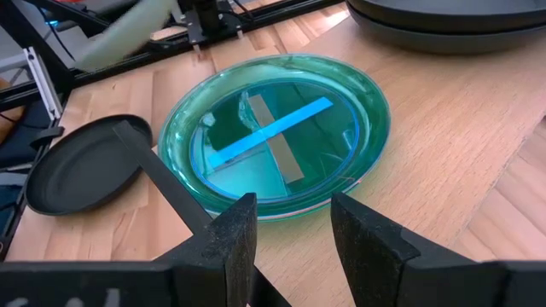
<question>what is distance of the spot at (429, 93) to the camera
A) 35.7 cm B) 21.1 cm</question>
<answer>B</answer>
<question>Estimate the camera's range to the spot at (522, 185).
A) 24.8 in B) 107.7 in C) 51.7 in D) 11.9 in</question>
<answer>D</answer>
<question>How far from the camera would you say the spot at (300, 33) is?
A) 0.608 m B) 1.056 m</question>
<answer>A</answer>
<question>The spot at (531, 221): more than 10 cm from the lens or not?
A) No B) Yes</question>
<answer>B</answer>
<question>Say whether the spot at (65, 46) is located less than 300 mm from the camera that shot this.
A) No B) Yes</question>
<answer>A</answer>
